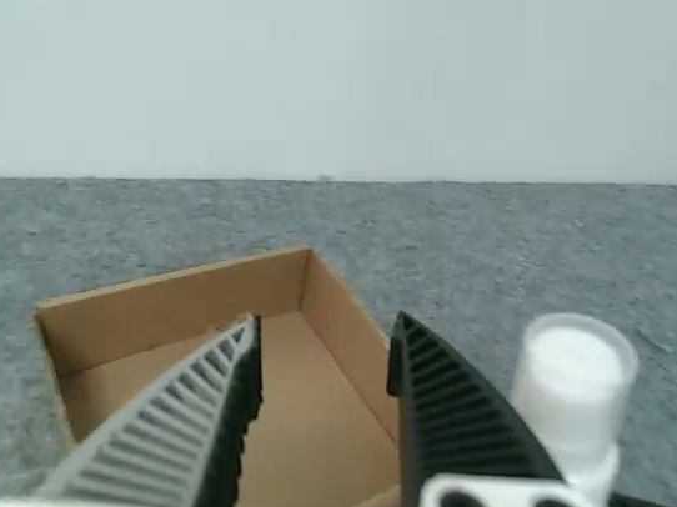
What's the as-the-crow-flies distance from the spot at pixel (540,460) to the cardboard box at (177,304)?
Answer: 13.0 inches
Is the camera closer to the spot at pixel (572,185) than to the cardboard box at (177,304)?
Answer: no
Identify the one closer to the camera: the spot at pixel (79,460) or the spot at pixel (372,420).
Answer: the spot at pixel (79,460)
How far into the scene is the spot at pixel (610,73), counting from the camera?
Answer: 23.3 inches
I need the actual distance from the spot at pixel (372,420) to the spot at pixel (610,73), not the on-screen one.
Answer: 17.6 inches
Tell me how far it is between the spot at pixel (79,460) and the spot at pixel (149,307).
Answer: 11.9 inches
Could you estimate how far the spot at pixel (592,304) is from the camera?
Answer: 19.8 inches
